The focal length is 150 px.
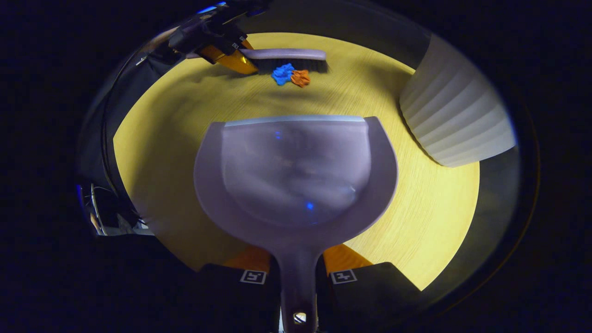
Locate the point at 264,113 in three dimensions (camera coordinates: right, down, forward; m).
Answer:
(-0.044, -0.090, 0.188)

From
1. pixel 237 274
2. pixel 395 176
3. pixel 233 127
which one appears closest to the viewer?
pixel 237 274

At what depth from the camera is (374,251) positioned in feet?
0.438

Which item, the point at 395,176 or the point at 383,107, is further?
the point at 383,107

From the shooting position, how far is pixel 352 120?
15.9cm

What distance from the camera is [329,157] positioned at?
0.521 feet

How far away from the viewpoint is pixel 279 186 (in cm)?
15.5

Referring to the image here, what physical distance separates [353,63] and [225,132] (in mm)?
300

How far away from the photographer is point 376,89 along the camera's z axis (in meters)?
0.196

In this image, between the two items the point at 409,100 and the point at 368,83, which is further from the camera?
the point at 368,83

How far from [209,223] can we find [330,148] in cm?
18.0

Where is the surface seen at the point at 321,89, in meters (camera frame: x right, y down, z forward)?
(0.039, -0.142, 0.197)

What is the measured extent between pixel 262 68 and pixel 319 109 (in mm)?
160

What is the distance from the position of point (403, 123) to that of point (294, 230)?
229mm

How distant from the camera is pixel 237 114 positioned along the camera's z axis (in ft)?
0.625

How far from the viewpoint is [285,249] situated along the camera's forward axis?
0.103m

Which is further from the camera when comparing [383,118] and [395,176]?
[383,118]

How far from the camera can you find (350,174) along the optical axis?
15.4cm

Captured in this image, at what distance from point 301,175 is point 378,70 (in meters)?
0.315

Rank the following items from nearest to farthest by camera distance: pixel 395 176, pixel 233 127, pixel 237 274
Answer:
pixel 237 274 < pixel 395 176 < pixel 233 127

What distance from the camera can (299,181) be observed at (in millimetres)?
155

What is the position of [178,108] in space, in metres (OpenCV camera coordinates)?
(-0.242, -0.143, 0.205)

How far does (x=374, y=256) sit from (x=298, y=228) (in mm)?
106
